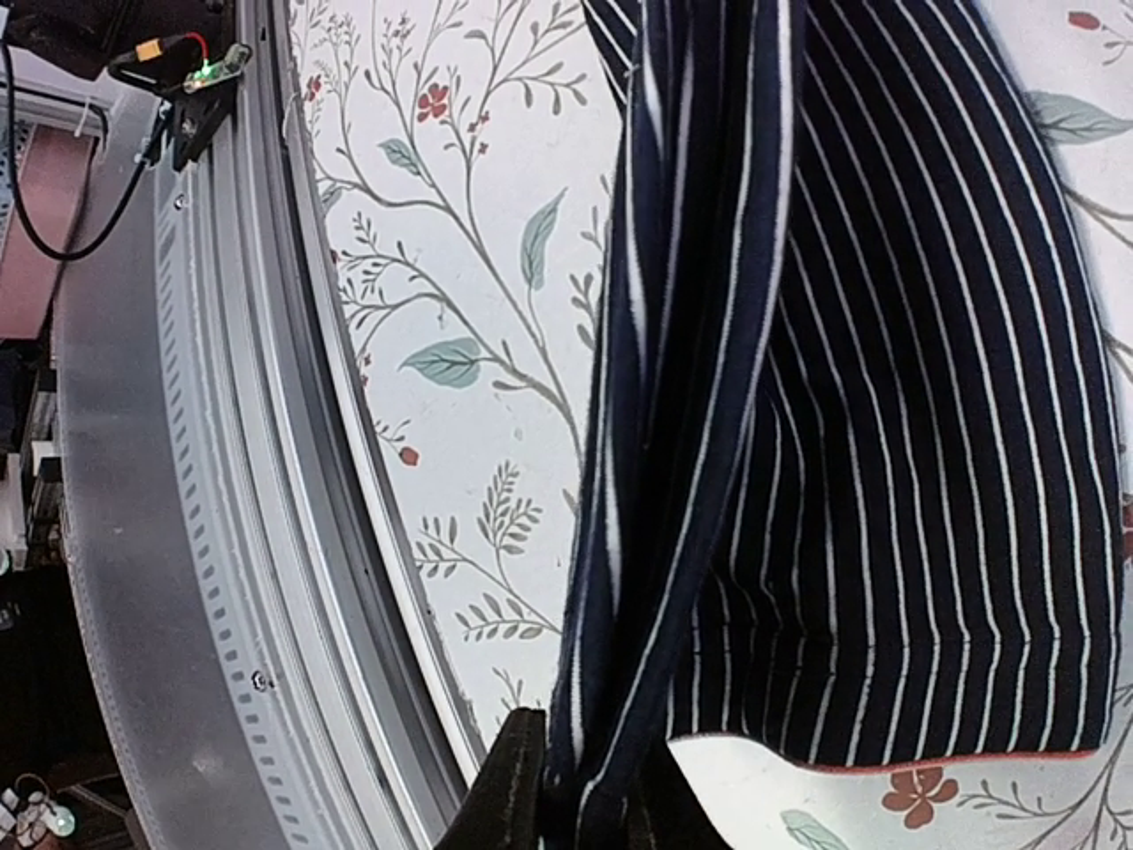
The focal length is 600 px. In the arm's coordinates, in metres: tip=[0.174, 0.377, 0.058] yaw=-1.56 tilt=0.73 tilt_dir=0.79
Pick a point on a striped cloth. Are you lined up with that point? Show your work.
Striped cloth: at (847, 556)
Where the gripper would land if it went straight down: (685, 649)
Offset right in the image ~ 0.037 m
Offset up in the image ~ 0.024 m
Image right, in the arm's axes = (cos(yaw), sin(yaw)) = (cos(-1.56), sin(-1.56)) = (0.011, -1.000)
Image up, in the arm's axes = (-sin(yaw), cos(yaw)) = (1.000, 0.011)
Move = offset right * image right + offset up * image up = 0.037 * (0.011, -1.000) + 0.024 * (1.000, 0.011) = (0.024, -0.037) m
New position = tip + move = (0.174, 0.377) + (0.024, -0.037) = (0.198, 0.340) m
Length of the move = sqrt(0.024**2 + (-0.037)**2) = 0.044 m
Lined up (within 0.02 m)? 0.044 >= 0.02, so no
